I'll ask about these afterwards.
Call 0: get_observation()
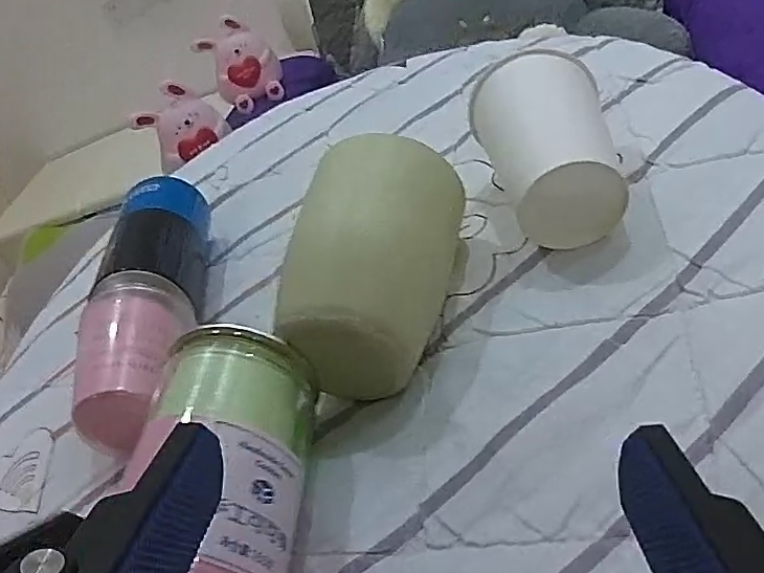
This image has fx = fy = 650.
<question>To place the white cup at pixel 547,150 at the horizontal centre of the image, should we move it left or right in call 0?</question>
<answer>left</answer>
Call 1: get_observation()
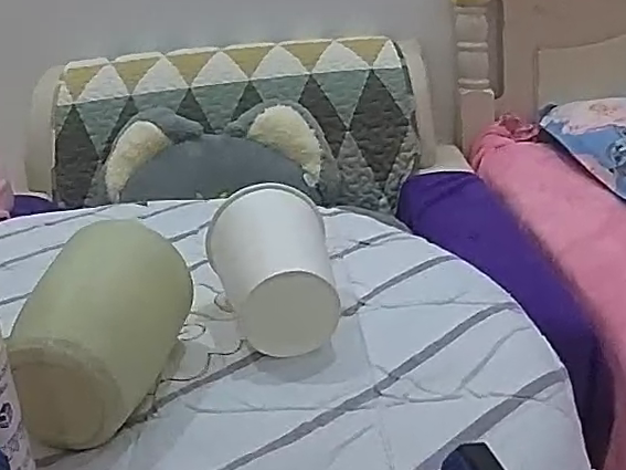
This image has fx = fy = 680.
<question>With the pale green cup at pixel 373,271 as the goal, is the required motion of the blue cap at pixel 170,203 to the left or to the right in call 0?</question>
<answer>right</answer>
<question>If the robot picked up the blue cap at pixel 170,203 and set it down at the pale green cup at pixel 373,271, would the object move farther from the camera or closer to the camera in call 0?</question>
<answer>closer</answer>
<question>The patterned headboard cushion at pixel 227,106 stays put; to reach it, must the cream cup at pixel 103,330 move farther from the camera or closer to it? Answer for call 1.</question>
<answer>farther</answer>
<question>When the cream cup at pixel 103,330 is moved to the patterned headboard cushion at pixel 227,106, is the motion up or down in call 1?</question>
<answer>up</answer>
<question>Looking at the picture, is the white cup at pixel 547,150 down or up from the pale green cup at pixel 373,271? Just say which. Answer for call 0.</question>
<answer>up</answer>
